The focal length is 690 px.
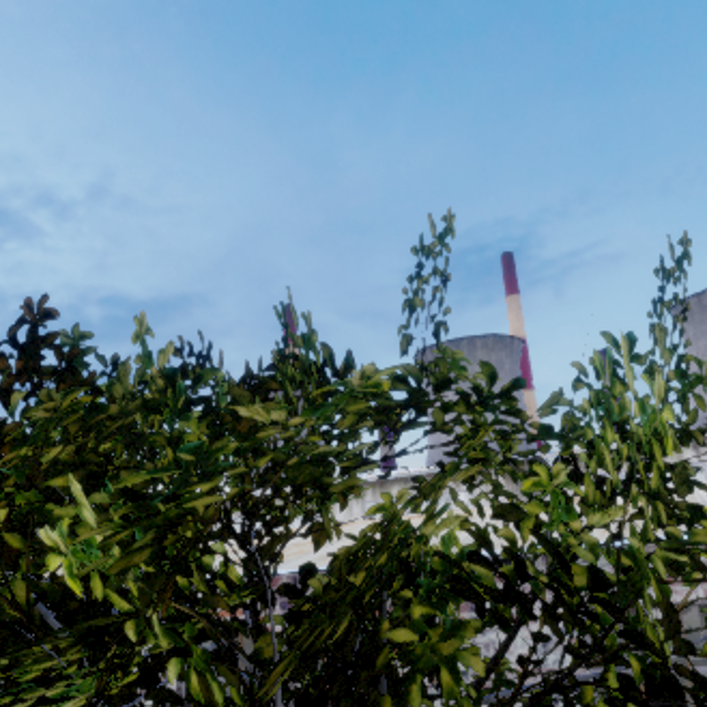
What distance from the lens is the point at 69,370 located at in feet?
13.6

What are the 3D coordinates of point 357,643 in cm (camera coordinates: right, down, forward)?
(4, 270, 604)

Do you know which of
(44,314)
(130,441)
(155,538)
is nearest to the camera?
(155,538)

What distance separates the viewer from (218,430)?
3.43m

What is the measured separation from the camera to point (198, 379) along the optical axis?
11.7 ft

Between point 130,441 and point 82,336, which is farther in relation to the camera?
point 82,336

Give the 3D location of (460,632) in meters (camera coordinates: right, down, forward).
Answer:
(0.50, 1.34, 3.09)

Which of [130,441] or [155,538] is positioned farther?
[130,441]

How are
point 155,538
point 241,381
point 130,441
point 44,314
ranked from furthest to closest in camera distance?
point 241,381 → point 44,314 → point 130,441 → point 155,538

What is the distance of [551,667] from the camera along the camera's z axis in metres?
8.22

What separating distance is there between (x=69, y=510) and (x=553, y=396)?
8.96ft

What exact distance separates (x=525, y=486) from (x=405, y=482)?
29.7 m

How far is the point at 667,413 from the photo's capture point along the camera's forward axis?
7.07 ft

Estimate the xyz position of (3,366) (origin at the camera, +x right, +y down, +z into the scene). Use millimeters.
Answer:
(-1820, 102, 3647)

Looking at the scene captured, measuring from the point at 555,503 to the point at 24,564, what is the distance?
9.10ft

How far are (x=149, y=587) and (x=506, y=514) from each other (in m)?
2.43

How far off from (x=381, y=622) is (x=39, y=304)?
8.21 feet

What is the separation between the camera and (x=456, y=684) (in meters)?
2.92

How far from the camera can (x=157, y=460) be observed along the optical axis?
3.58m

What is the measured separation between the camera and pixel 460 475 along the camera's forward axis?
2.63 metres

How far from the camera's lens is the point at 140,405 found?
3.34 metres

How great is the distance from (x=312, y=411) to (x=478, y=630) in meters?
1.90

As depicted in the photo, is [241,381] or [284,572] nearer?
[241,381]
